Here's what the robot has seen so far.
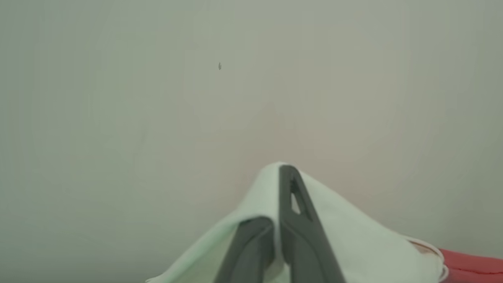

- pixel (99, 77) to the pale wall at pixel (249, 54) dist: 0.191 m
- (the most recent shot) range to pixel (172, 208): 0.449 m
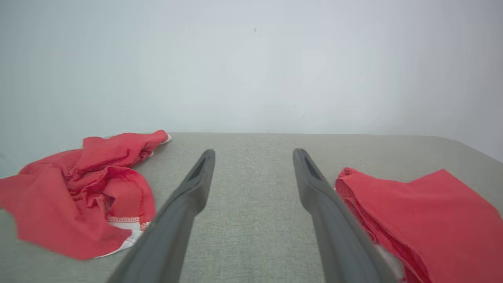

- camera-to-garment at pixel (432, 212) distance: 0.230 m
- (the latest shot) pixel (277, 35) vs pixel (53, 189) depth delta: 0.317 m
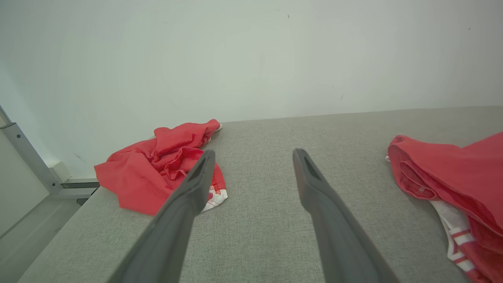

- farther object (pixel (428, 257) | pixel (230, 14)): pixel (230, 14)
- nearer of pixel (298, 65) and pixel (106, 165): pixel (106, 165)
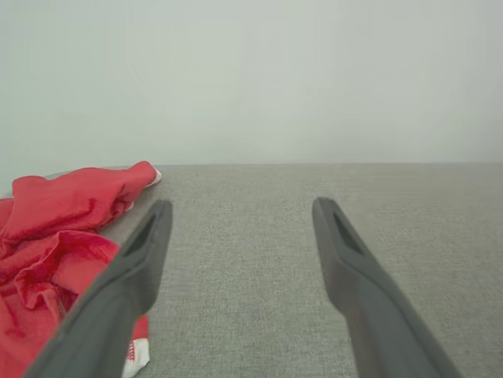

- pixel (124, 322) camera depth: 0.072 m
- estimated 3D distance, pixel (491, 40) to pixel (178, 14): 0.497 m
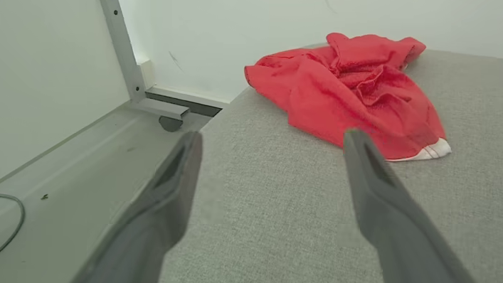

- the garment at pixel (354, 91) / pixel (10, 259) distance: 0.790 m
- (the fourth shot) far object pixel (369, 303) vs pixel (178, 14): pixel (178, 14)
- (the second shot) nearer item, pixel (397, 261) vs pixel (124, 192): pixel (397, 261)
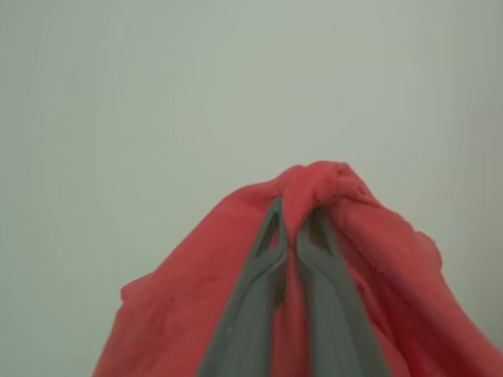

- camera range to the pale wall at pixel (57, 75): 0.348 m
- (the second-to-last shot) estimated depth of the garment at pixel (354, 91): 0.360 m
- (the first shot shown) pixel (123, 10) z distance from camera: 0.374 m
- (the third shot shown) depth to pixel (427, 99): 0.643 m
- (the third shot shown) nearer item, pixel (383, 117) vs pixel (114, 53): pixel (383, 117)
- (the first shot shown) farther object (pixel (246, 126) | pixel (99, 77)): pixel (246, 126)
